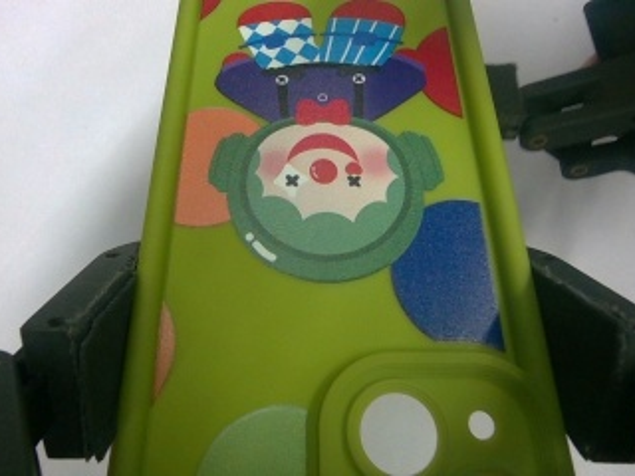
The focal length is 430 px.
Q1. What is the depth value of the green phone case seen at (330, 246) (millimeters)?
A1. 77

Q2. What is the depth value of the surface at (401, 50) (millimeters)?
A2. 94

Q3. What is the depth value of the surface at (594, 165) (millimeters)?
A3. 140

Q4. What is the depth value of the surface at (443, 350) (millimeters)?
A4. 71

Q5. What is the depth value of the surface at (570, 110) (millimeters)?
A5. 127

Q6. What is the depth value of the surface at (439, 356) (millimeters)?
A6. 70

